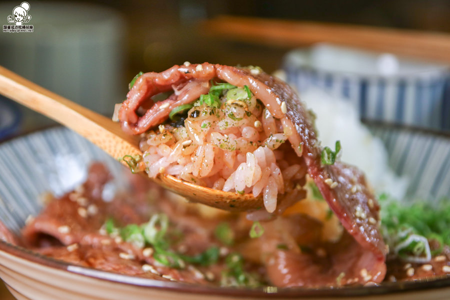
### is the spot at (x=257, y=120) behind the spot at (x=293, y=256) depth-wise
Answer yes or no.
No

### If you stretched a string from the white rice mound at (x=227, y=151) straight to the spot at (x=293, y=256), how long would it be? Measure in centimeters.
It comes to 5.7 centimetres.

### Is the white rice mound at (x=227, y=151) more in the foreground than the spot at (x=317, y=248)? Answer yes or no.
Yes

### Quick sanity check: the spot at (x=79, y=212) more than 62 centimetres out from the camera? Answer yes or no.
No

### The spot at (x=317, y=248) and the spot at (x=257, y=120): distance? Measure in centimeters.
Roughly 6.8 centimetres.

